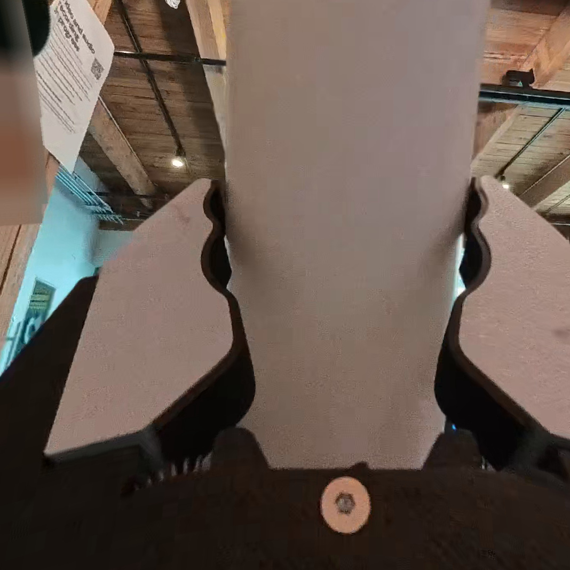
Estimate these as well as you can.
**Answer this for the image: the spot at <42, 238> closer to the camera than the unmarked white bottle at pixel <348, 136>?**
no

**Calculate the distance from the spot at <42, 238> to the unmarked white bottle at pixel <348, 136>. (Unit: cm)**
about 515.2 cm

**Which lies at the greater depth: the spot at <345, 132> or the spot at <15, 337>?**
the spot at <15, 337>

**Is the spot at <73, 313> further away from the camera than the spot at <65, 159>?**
no

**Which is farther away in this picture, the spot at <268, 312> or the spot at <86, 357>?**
the spot at <268, 312>

